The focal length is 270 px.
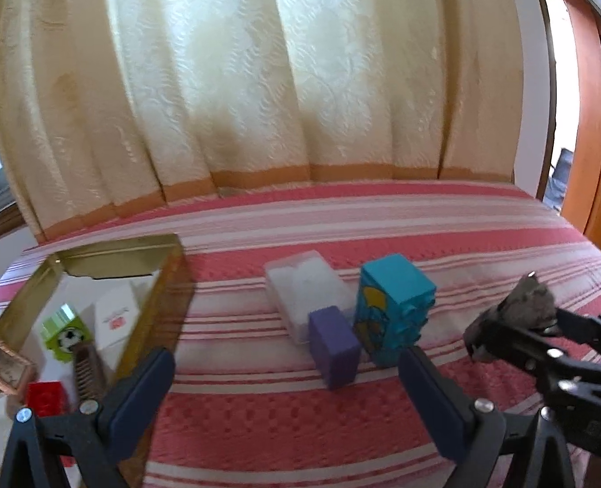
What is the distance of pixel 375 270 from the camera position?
156mm

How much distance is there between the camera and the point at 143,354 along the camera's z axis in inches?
5.26

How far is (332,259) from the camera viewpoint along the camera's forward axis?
27.3 centimetres

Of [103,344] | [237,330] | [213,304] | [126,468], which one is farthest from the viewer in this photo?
[213,304]

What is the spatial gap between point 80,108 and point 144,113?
0.125 metres

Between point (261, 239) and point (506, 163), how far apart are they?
59.5cm

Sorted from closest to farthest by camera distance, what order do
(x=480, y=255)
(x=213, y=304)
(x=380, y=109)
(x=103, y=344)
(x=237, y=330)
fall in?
(x=103, y=344)
(x=237, y=330)
(x=213, y=304)
(x=480, y=255)
(x=380, y=109)

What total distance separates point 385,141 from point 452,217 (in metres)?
0.171

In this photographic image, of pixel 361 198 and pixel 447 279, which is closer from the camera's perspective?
pixel 447 279

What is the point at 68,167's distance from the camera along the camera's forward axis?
32.0 centimetres

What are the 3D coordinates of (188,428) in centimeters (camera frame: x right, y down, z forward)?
(-6.9, 11.3, 12.8)

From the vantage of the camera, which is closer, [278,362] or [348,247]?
[278,362]

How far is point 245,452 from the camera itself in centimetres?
11.7

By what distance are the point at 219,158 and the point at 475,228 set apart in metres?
0.402

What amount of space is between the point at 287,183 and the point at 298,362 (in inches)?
12.67

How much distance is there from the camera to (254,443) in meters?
0.123

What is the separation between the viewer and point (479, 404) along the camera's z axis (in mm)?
59

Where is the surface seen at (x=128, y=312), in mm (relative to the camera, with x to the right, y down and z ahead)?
(-128, 48, 167)

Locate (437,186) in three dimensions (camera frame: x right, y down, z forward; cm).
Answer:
(25.4, -11.1, 44.9)

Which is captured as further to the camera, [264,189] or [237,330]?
[264,189]

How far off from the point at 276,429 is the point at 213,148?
1.313 ft

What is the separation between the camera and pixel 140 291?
0.741ft

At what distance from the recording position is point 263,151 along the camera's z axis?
0.402 meters
